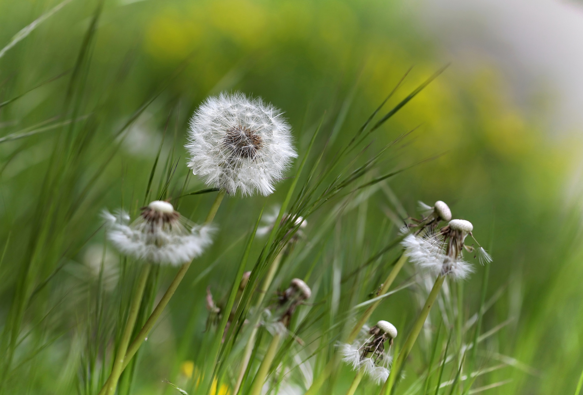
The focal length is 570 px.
What is the depth value of the pale green stalk at (161, 302)? Answer: 21.9 cm.
